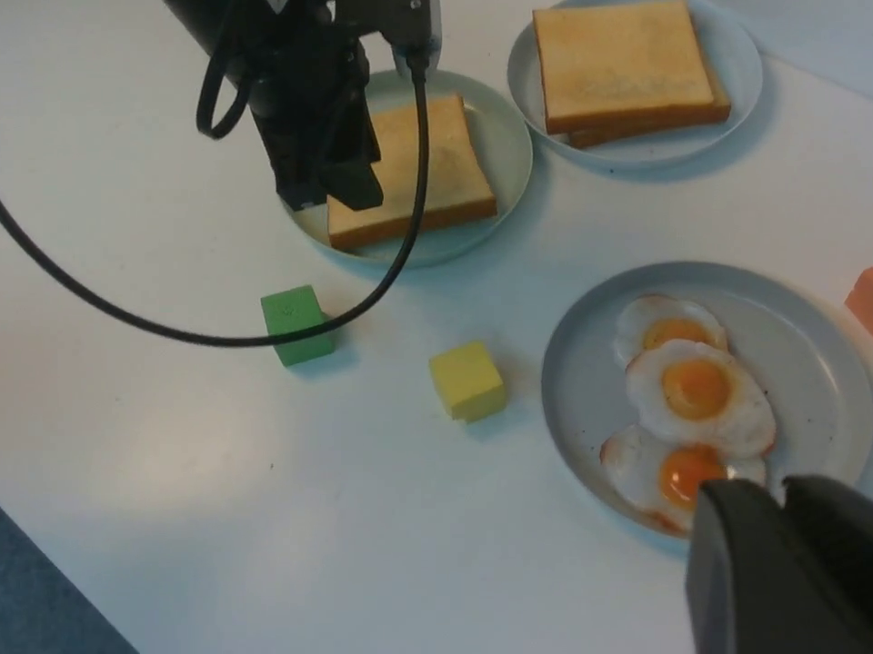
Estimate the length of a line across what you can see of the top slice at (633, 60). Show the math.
Actual span ≈ 11.3 cm
Edges: (541, 72), (700, 53)
Apparent span = sqrt((700 - 541)^2 + (72 - 53)^2) = 160 px
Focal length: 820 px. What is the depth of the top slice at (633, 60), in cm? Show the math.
Depth = focal length * actual span / apparent span = 820 * 11.3 / 160 = 57.9 cm
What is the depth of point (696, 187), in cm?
58.1
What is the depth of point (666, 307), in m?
0.52
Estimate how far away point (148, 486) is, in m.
0.50
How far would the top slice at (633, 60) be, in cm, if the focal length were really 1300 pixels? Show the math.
Depth = focal length * actual span / apparent span = 1300 * 11.3 / 160 = 91.8 cm
